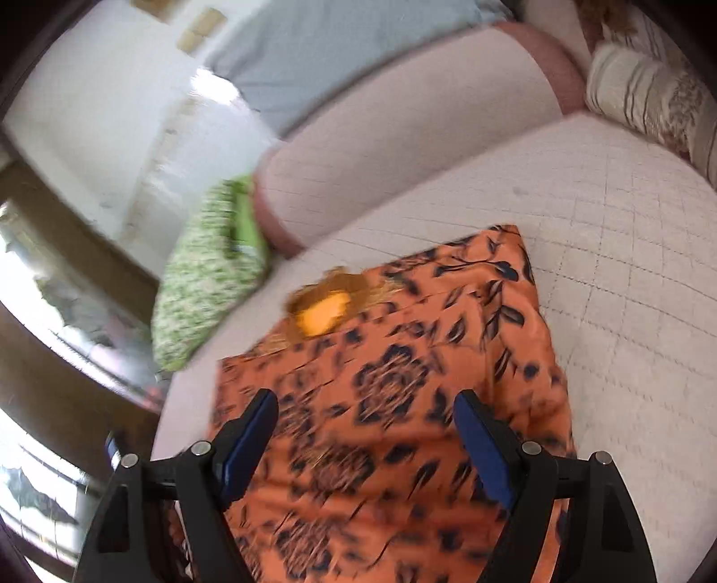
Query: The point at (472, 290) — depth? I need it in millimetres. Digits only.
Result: 225
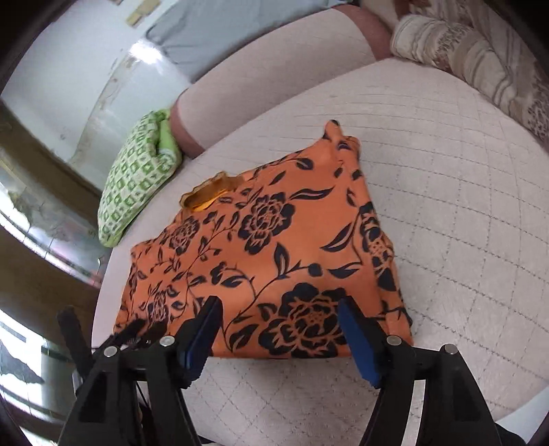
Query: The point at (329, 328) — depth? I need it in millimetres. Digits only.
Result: 139
